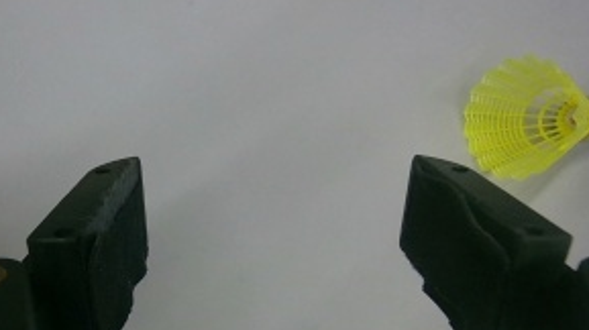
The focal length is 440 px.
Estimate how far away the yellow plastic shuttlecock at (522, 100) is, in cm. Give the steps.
Real size ≈ 5.8 cm
Edge pixels: (501, 66), (558, 158)
Size in pixels = √((558 - 501)² + (158 - 66)²) = 108 px
Depth = focal length · real size / size in pixels = 440 · 5.8 / 108 = 23.6 cm
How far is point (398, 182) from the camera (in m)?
0.259
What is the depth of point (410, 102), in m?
0.272
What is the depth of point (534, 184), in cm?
26.6
